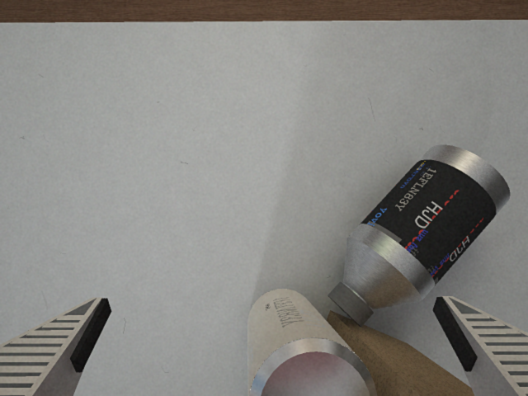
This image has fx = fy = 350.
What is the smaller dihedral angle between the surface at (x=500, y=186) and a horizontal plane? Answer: 21°
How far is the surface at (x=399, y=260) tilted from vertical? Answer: 79°
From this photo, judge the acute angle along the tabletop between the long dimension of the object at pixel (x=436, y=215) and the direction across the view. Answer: 46°
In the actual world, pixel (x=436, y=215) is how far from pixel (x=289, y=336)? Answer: 0.129 m
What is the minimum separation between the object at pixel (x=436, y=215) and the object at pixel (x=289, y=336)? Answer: 0.012 m
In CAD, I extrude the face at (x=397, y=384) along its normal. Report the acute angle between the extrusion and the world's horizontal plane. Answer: 0°
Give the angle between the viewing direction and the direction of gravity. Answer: 6°
